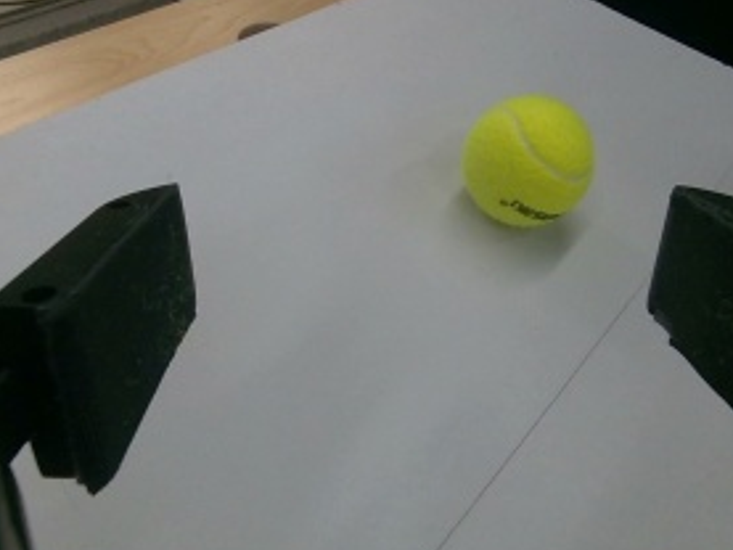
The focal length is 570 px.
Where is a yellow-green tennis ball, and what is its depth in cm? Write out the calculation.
Pixel: (527, 144)
Edge pixels: (464, 161), (594, 161)
Size in the image = 594 - 464 = 130 px
Physical size: about 6.2 cm
Depth = focal length * physical size / size in the image = 570 * 6.2 / 130 = 27.2 cm
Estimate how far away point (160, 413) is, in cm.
21.8
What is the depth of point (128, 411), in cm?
7.9
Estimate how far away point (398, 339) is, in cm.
25.3
